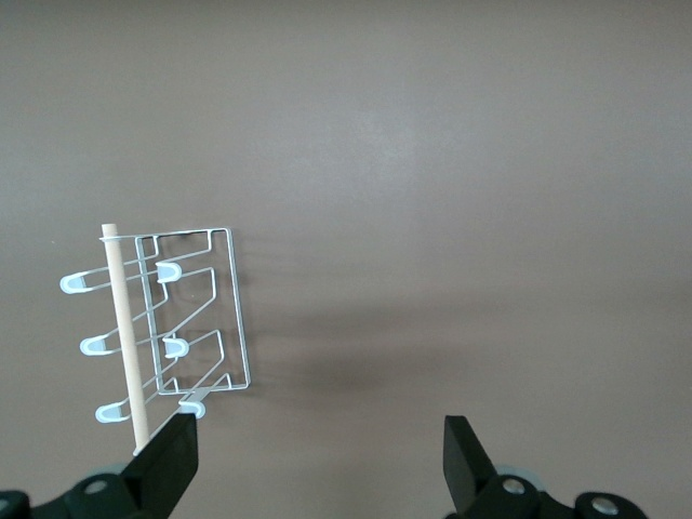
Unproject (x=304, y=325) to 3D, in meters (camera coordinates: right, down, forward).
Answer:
(-0.062, 0.086, 0.581)

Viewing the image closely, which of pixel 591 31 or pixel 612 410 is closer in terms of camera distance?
pixel 591 31

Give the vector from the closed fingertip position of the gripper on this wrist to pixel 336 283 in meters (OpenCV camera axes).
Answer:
(-0.007, -0.036, 0.407)

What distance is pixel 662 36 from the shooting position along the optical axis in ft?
1.69

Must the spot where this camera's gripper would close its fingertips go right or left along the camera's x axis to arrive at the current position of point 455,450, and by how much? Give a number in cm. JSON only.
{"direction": "right", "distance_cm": 4.4}

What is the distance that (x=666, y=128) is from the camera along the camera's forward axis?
1.726ft

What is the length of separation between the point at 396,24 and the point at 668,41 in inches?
13.22

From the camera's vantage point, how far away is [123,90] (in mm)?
554

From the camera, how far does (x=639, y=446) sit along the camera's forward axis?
578 millimetres

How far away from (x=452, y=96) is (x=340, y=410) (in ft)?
1.48

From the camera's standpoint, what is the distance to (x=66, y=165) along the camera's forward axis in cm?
57.0

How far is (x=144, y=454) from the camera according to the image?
0.14 meters

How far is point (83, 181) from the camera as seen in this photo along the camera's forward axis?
1.875 ft

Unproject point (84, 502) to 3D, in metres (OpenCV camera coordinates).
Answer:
(-0.062, 0.056, 0.098)

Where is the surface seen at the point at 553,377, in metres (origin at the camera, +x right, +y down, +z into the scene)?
(0.280, 0.156, 0.573)

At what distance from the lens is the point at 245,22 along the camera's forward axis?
536 mm

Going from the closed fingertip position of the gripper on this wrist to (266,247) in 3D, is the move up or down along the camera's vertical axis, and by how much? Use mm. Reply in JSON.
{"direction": "up", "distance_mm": 86}

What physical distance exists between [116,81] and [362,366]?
0.51 m

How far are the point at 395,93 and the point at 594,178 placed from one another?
0.28 m

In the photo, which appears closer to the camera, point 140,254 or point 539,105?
point 539,105

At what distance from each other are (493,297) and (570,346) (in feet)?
0.41

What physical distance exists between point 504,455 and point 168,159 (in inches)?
24.47

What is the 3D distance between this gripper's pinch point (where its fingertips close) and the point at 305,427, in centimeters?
47.1

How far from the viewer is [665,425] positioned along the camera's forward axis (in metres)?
0.57
